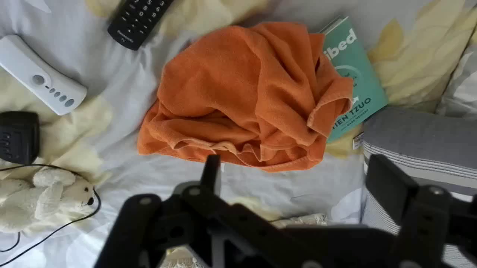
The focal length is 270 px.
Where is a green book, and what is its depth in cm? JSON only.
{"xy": [359, 82], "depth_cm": 54.7}
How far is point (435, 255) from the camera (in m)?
0.07
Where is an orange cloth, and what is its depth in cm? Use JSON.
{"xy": [230, 85], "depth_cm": 43.5}
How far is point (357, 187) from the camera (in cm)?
79.3
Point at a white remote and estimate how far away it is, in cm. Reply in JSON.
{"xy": [41, 75], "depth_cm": 41.6}
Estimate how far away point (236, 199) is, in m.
0.71
